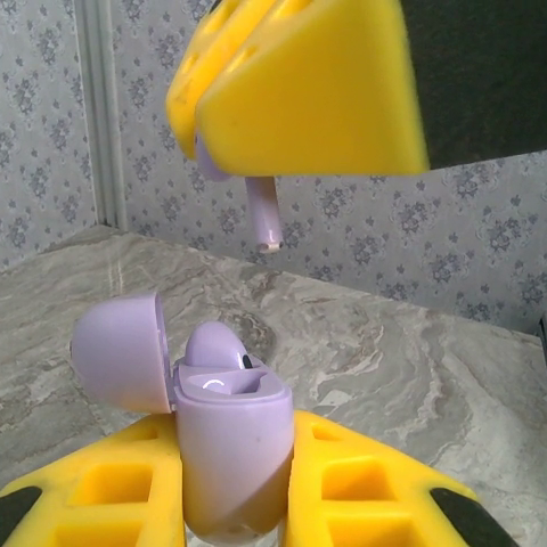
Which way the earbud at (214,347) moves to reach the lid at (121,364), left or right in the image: left.
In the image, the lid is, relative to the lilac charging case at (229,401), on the left.
